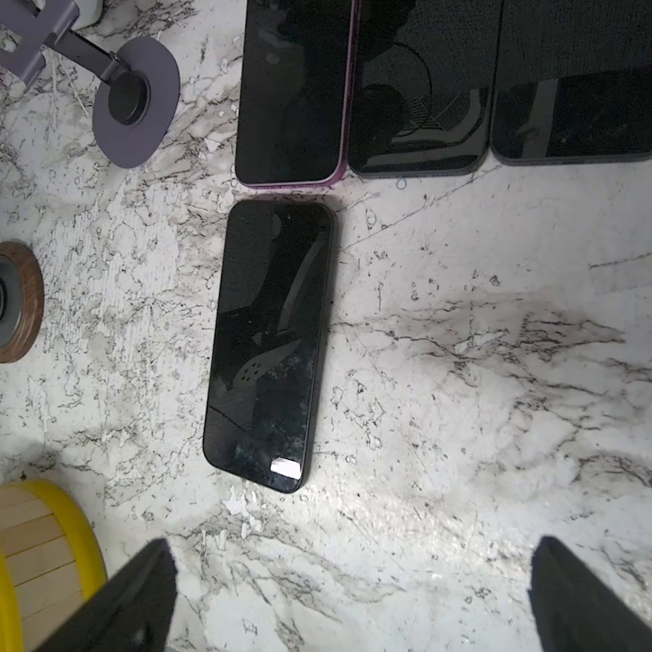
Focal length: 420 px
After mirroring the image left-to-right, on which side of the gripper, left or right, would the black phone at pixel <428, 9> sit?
left
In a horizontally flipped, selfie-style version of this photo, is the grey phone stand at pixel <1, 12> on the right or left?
right
